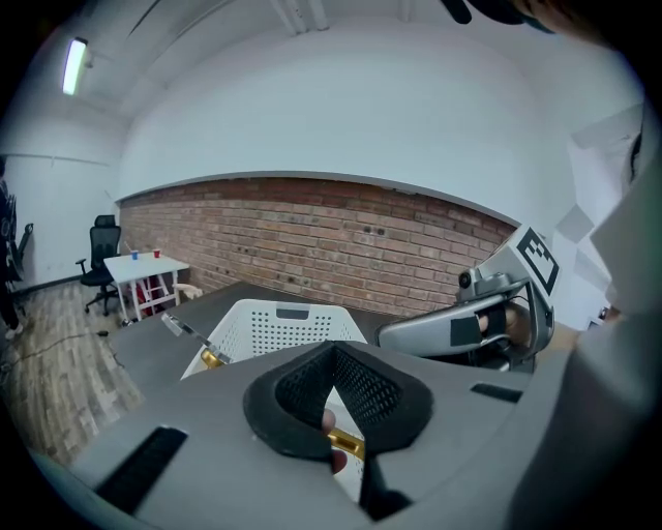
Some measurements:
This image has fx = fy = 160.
### Give me the range from the camera to the spot at column 389, row 252. Round it.
0.80 metres

### How far into the scene is the spot at column 467, row 336, counting from the camera? Round it.
0.08 metres

### In this picture, how far from the camera is the spot at column 400, row 268? Round it.
0.80 metres

### What distance separates the spot at column 402, row 341 from the camera? Round it.
0.10 metres

### How far is the spot at column 243, row 265 from me, looking through this camera? Round it.
0.96 metres

### Could you estimate how far the spot at column 223, row 187 is from the camera? Round it.
0.92 metres

### The spot at column 317, row 179 is how far from the camera? Round it.
0.80 metres

